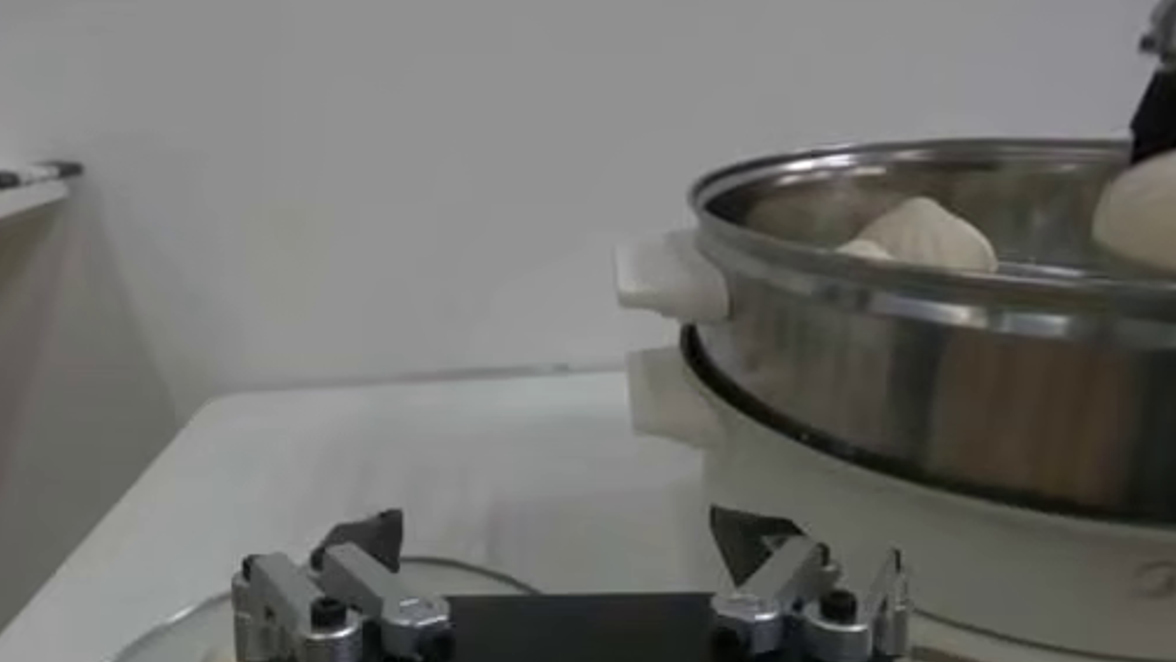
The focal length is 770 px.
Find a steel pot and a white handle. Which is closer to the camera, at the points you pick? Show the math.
Steel pot: at (1043, 384), depth ≈ 22.1 cm
White handle: at (669, 281), depth ≈ 32.0 cm
Comparison: 22.1 < 32.0
Closer to the camera: steel pot
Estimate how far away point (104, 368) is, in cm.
72.3
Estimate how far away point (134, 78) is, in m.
0.63
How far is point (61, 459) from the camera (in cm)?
75.8
